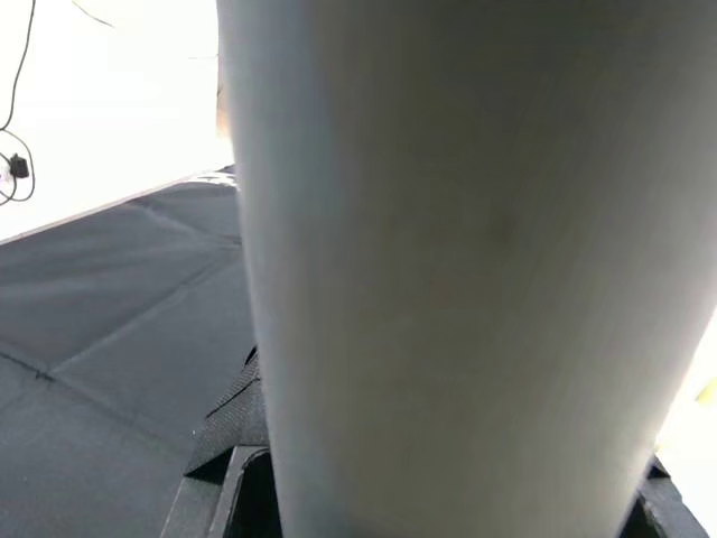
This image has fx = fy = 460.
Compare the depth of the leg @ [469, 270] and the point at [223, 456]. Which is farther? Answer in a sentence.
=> In terms of distance to the camera, between the leg @ [469, 270] and the point at [223, 456] the larger belongs to the point at [223, 456].
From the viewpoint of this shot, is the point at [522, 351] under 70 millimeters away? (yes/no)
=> Yes
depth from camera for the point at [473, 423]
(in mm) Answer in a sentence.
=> The point at [473, 423] has a depth from the camera of 52 millimeters.
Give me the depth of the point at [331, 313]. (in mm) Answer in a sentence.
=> The point at [331, 313] sits 51 millimeters from the camera.
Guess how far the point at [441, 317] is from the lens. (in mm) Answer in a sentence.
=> From where the picture was taken, the point at [441, 317] is about 47 millimeters away.
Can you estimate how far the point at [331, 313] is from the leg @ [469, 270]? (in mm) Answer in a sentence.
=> The estimated distance from the point at [331, 313] to the leg @ [469, 270] is 16 millimeters.
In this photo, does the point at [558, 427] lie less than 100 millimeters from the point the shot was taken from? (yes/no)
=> Yes
